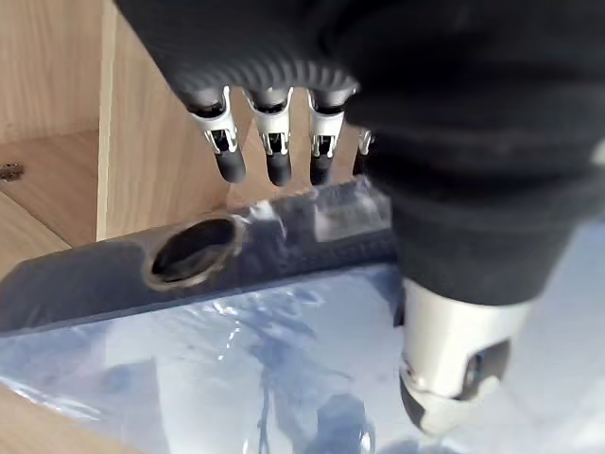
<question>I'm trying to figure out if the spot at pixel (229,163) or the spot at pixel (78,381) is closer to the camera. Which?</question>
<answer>the spot at pixel (78,381)</answer>
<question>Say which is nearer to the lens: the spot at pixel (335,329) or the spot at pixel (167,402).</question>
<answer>the spot at pixel (335,329)</answer>
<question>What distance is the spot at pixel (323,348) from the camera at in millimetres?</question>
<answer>about 102 mm</answer>
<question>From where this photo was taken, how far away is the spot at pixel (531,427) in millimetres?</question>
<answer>about 152 mm</answer>
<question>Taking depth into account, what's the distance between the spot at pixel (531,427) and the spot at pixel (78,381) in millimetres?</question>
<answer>about 226 mm</answer>
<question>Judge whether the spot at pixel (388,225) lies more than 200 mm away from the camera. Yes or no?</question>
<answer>no</answer>
